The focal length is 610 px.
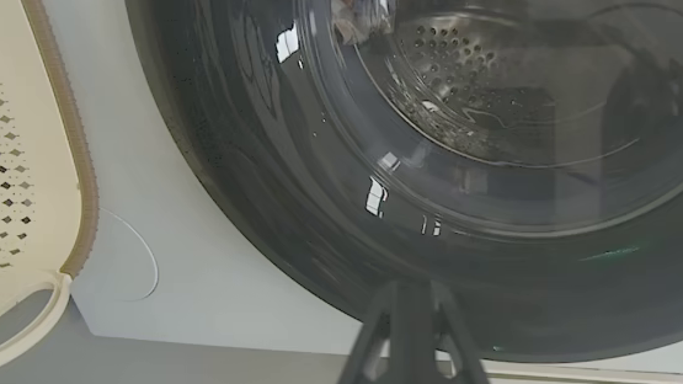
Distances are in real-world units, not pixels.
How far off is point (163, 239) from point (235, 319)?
9.4 centimetres

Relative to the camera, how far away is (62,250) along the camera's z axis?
45.4 cm

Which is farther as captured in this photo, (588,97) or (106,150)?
(106,150)

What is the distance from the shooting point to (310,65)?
38.8cm

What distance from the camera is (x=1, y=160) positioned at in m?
0.47

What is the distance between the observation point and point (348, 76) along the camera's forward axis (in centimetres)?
39.1

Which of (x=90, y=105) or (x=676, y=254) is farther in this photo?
(x=90, y=105)

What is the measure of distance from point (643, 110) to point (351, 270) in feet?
0.71

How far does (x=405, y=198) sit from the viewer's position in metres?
0.41

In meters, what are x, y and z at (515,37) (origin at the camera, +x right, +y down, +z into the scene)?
(0.105, -0.093, 0.352)

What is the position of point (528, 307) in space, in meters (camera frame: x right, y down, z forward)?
(0.130, 0.080, 0.401)

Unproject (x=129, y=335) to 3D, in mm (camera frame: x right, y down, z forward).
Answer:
(-195, 135, 601)

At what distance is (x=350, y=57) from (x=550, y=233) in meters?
0.18

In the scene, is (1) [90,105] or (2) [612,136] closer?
(2) [612,136]

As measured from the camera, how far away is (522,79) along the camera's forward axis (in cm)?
36.2

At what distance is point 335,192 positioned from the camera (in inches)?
16.11

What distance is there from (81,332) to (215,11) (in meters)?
0.41

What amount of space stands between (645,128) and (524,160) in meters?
0.08

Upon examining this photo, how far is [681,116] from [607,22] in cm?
7.2

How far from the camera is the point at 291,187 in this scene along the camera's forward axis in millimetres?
403

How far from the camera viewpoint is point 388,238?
16.33 inches
